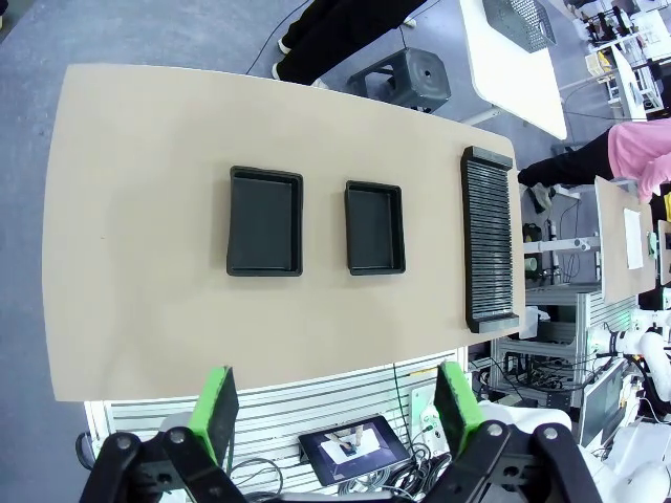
- depth at the long black ribbed rack at (490, 253): 0.95 m
- nearer item, the spot at (456, 186) vs the spot at (213, 18): The spot at (456, 186)
- depth to the spot at (304, 219): 0.72 m
- depth at the spot at (13, 313): 1.05 m
- Euclidean distance the long black ribbed rack at (490, 253) to the spot at (456, 186): 0.20 m
- sensor-to-spot at (523, 136) distance: 2.72 m
- distance from camera to the spot at (363, 68): 1.88 m
- the spot at (460, 62) depth from viewpoint: 2.30 m
